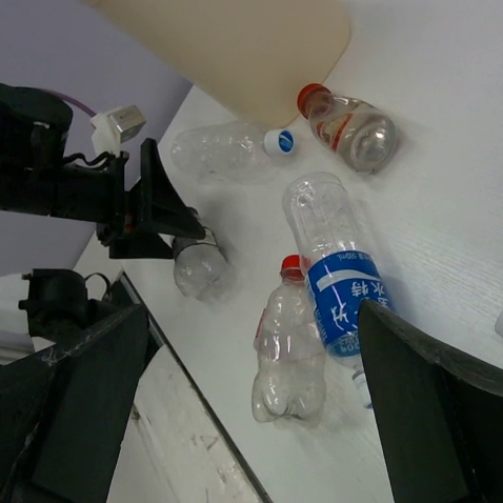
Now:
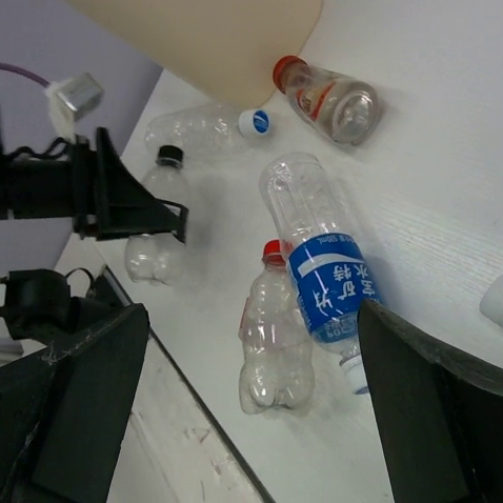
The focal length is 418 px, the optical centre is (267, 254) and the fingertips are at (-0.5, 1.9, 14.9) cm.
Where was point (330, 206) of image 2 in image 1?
[350, 225]
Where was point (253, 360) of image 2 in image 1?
[267, 369]
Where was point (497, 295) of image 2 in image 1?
out of view
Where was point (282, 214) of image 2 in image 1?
[303, 230]
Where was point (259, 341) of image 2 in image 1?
[274, 351]
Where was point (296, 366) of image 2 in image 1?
[308, 378]
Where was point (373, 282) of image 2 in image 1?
[388, 300]
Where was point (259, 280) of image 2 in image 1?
[276, 292]
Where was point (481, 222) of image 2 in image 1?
[496, 248]
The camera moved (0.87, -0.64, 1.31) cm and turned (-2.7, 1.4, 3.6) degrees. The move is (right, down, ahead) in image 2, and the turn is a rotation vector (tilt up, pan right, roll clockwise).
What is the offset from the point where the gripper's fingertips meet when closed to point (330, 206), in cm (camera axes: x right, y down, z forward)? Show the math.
In image 1: (350, 225)
Lens distortion: small
Corrected for the turn = (350, 225) rotated by (2.7, -1.4, -3.6) degrees = (337, 200)
Shift in x = 337 - 330 = 7 px, too small to triangulate
Estimated depth ≈ 35.3 cm
Right of the camera = (x - centre x) · depth / focal length = (330 - 267) · 35.3 / 418 = 5.3 cm
Down from the camera = (y - centre y) · depth / focal length = (206 - 254) · 35.3 / 418 = -4.1 cm
Offset = (right, down, depth) - fingertips = (5.3, -4.1, 35.3) - (-0.5, 1.9, 14.9) = (5.8, -6.0, 20.4) cm
Would the fingertips close on that exact spot? no
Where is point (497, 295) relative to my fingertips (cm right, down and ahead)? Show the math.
In image 1: out of view, so can't triangulate
Estimated depth ≈ 24.0 cm
Right of the camera ≈ 13.4 cm
Down from the camera ≈ 2.4 cm
Offset = (right, down, depth) - fingertips = (13.4, 2.4, 24.0) - (-0.5, 1.9, 14.9) = (13.9, 0.5, 9.1) cm
Would the fingertips close on that exact spot? no
